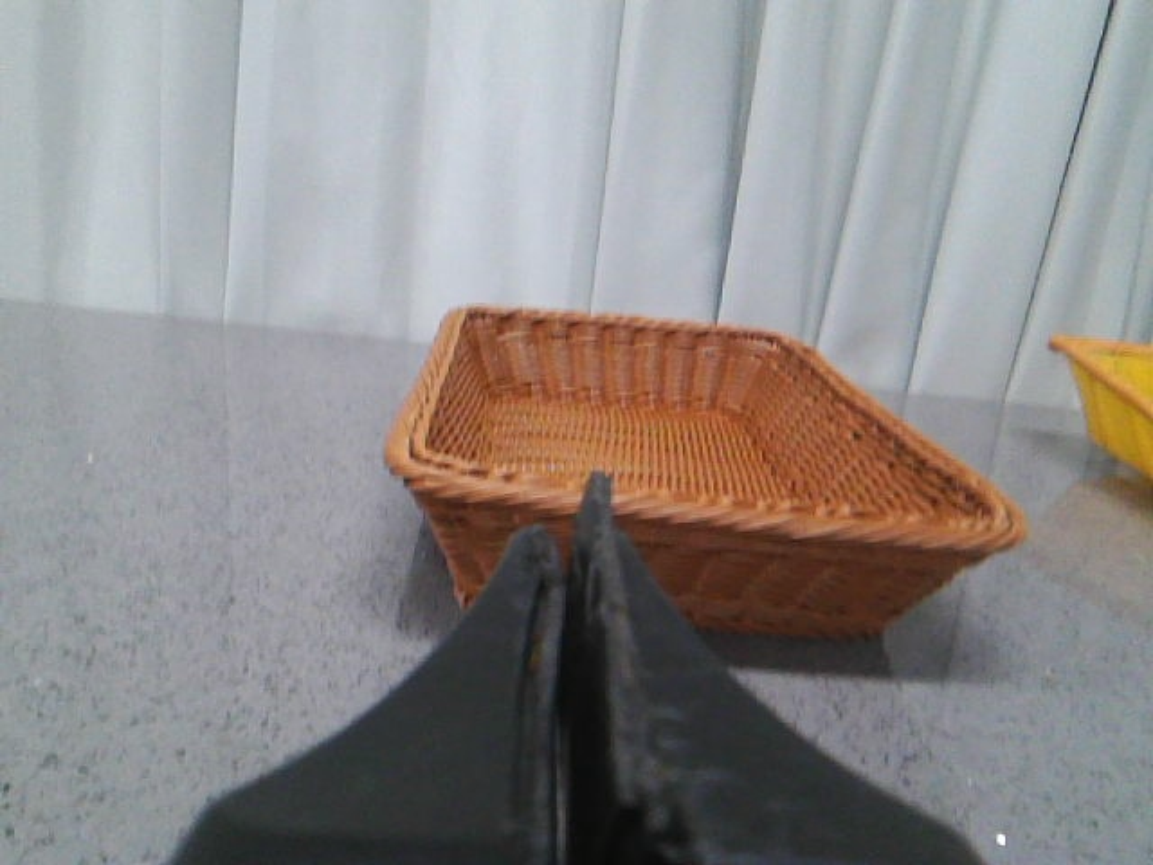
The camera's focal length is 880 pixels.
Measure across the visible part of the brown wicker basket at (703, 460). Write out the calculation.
Real size: about 24.1 cm
Edges: (386, 445), (1015, 505)
Size in pixels = sqrt((1015 - 386)^2 + (505 - 445)^2) = 632 px
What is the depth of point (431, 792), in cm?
5.7
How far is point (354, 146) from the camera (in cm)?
73.9
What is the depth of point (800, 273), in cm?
79.1
